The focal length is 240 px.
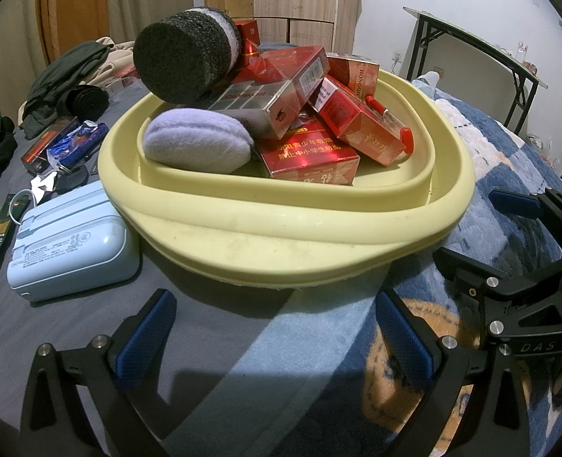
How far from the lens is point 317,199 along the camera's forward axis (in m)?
0.099

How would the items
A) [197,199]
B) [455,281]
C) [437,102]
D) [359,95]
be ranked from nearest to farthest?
[197,199] → [455,281] → [359,95] → [437,102]

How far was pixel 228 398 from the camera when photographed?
8.3 centimetres

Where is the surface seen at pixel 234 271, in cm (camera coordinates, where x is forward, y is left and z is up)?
(7.5, 1.5, -1.4)

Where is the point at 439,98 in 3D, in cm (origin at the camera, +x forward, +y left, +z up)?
(25.9, -24.5, 19.7)

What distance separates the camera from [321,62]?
127 millimetres

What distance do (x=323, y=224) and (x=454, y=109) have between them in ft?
1.046

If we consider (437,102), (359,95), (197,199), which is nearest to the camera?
(197,199)

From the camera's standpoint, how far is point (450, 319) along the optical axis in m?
0.101

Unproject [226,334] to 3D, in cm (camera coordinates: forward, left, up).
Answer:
(10.2, 2.6, -5.0)

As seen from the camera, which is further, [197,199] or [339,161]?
[339,161]

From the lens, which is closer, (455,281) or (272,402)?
(272,402)

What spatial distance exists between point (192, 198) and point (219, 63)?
0.088 m

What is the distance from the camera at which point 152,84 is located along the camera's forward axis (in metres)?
0.114

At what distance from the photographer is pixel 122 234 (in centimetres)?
9.9

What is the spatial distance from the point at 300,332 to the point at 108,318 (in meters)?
0.103

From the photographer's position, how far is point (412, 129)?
0.166 metres

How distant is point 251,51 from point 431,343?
197 mm

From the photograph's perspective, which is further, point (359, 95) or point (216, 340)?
point (359, 95)

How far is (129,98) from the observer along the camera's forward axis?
9.56 inches

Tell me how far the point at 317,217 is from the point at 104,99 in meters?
0.343

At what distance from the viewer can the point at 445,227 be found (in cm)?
8.6

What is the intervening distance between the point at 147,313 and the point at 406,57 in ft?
6.964
